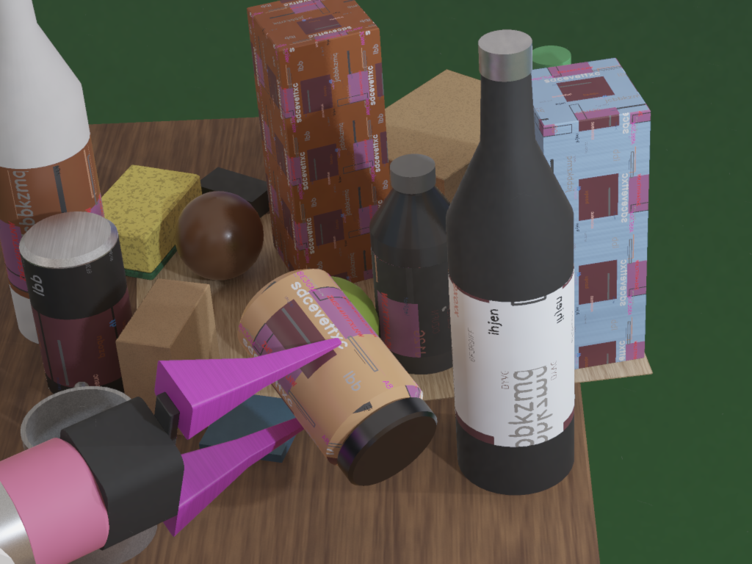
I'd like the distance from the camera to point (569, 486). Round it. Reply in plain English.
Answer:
The depth of point (569, 486) is 116 centimeters.
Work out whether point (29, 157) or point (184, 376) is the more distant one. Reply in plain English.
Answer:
Between point (29, 157) and point (184, 376), the one lying at greater depth is point (29, 157).
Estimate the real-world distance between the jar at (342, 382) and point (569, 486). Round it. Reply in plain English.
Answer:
The jar at (342, 382) and point (569, 486) sit about 21 centimeters from each other.
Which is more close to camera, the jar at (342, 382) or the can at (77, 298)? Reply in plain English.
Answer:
Between the jar at (342, 382) and the can at (77, 298), the lens is nearest to the jar.
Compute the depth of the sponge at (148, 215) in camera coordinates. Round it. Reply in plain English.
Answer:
The depth of the sponge at (148, 215) is 138 centimeters.
